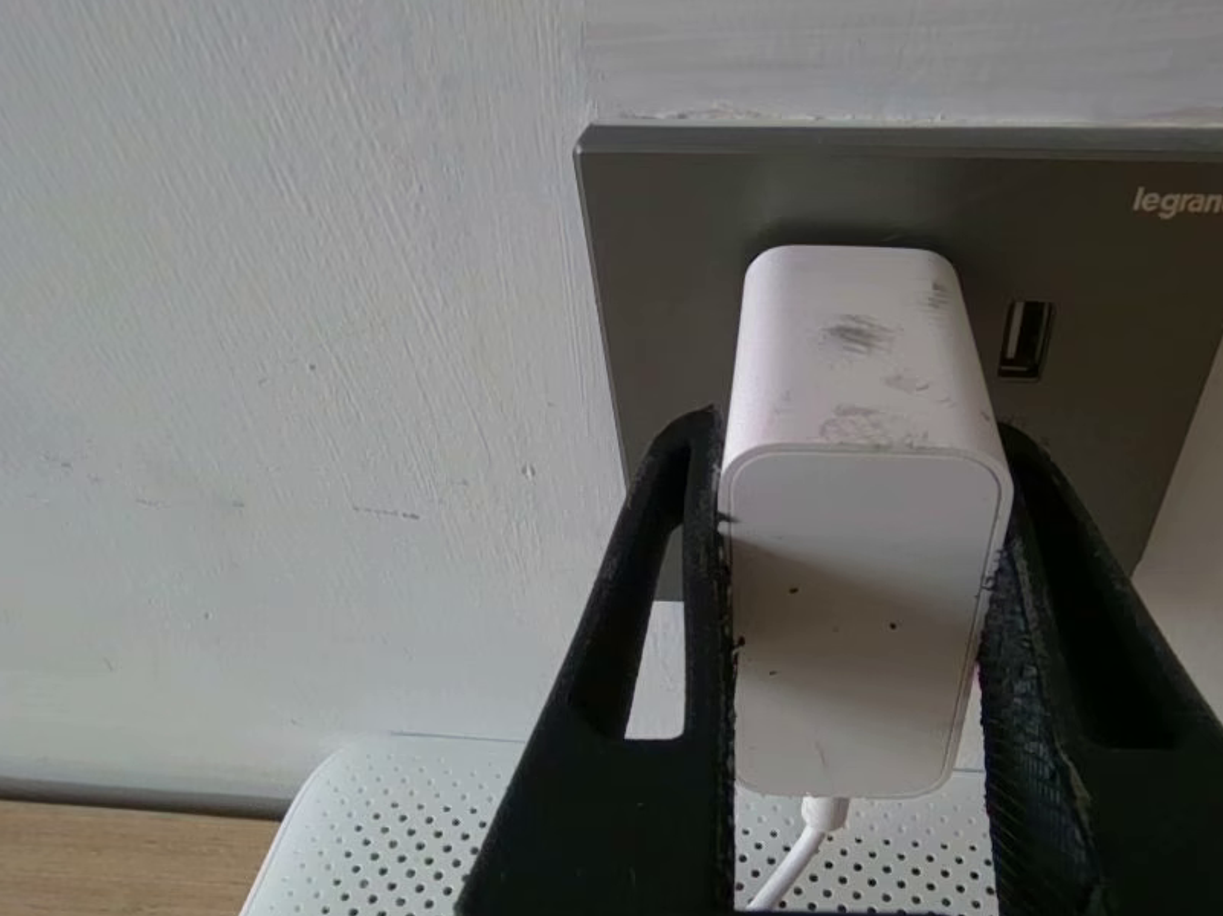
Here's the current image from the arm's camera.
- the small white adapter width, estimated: 3 centimeters
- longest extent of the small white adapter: 7 centimeters
